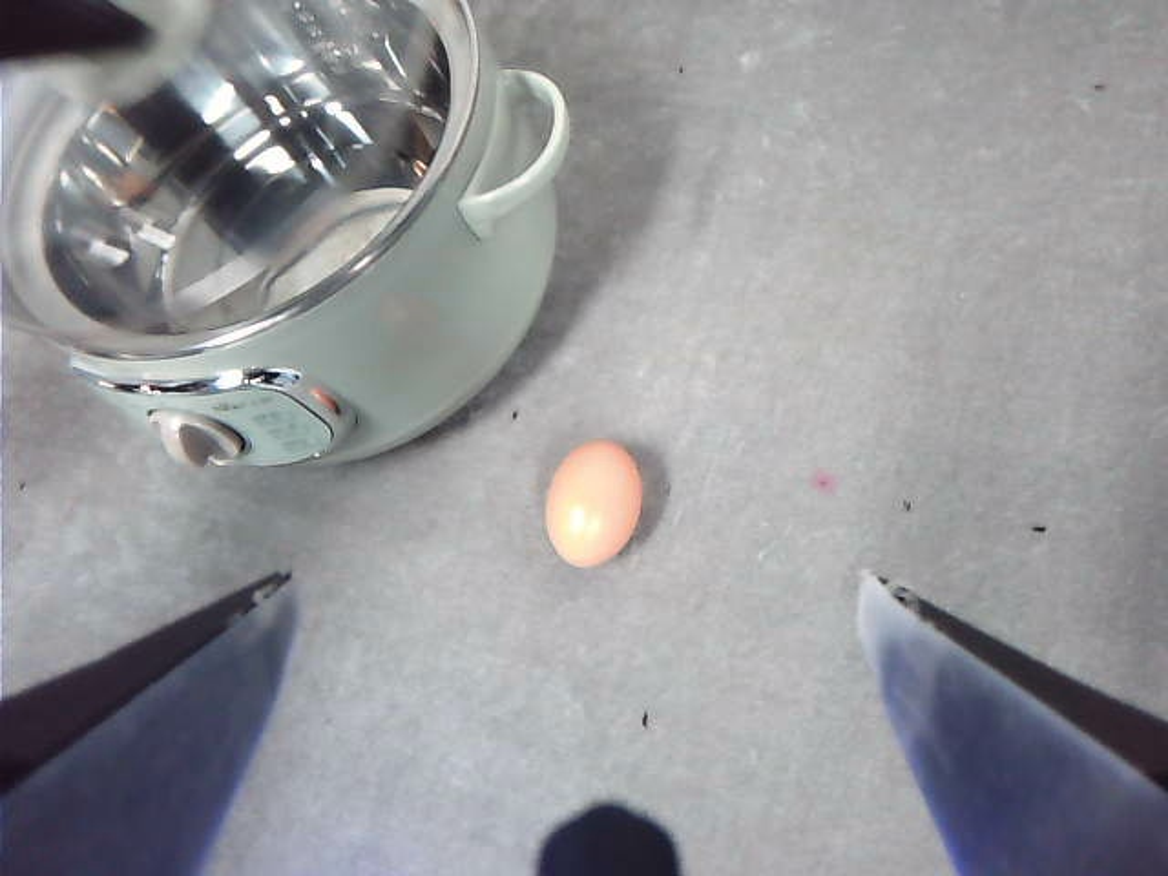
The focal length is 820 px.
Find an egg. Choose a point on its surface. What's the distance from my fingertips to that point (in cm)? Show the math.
Where the fingertips would meet: pixel (597, 594), depth ≈ 13.4 cm
Egg: pixel (594, 502), depth ≈ 36.1 cm
Ahead = object depth - fingertip depth = 36.1 - 13.4 = 22.7 cm
Right of the fingertips ≈ -0.2 cm
Down from the fingertips ≈ 0.4 cm
Total distance = sqrt(ahead^2 + right^2 + down^2) = sqrt(22.7^2 + (-0.2)^2 + 0.4^2) = 22.7 cm
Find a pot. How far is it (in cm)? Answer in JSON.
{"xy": [438, 309], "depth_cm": 35.4}
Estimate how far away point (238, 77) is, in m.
0.42
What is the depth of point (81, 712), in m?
0.08
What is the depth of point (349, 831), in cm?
36.4
